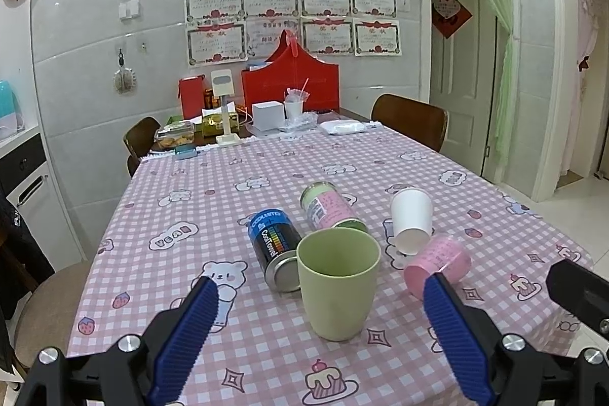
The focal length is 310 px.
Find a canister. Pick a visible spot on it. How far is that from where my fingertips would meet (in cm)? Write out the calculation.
Where the fingertips would meet: at (318, 277), depth ≈ 13.1 cm
Canister: at (331, 208), depth ≈ 43.8 cm
Ahead = object depth - fingertip depth = 43.8 - 13.1 = 30.7 cm
Right of the fingertips ≈ 1.7 cm
Down from the fingertips ≈ -1.7 cm
Total distance = √(ahead² + right² + down²) = √(30.7² + 1.7² + (-1.7)²) = 30.8 cm
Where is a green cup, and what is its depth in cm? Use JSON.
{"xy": [338, 282], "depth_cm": 25.8}
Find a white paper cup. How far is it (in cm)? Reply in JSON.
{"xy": [411, 220], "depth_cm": 42.6}
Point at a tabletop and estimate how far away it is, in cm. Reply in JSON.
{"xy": [266, 390], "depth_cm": 25.4}
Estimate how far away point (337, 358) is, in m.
0.289
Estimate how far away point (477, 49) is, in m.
2.038
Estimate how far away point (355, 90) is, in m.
1.577
